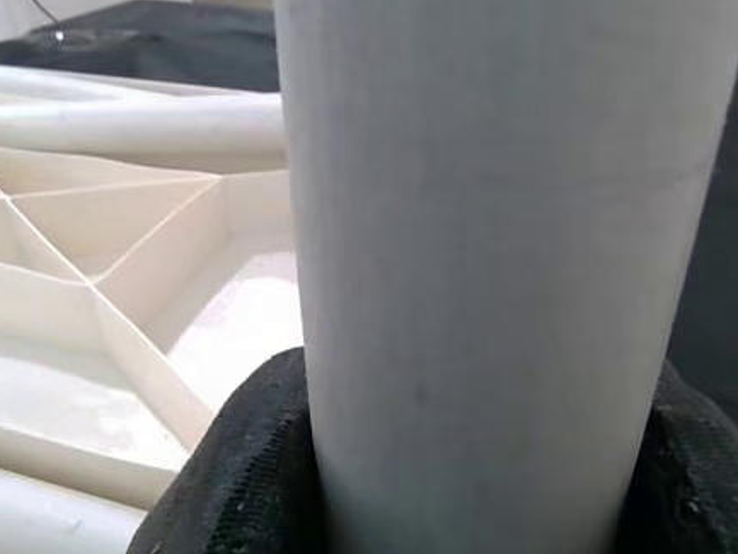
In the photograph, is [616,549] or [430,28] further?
[616,549]

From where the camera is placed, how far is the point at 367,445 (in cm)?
6.2

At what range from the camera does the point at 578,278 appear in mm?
53

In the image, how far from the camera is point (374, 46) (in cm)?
5.2

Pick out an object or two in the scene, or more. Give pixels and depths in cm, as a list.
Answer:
- tube (483,244): 5.2 cm

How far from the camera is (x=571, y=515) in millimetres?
63

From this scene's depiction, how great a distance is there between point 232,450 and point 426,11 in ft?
0.15

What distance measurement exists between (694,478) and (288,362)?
0.04 meters

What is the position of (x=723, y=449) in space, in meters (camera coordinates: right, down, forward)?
(0.034, 0.016, 0.064)

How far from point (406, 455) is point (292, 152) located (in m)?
0.03

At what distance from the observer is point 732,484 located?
0.200ft

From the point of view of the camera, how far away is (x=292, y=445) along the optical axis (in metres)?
0.07

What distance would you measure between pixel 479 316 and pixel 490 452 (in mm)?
13

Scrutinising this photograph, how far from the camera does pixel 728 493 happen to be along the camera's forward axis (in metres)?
0.06

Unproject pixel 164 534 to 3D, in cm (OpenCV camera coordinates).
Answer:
(-1.8, 2.3, 6.2)

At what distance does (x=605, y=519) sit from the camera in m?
0.07
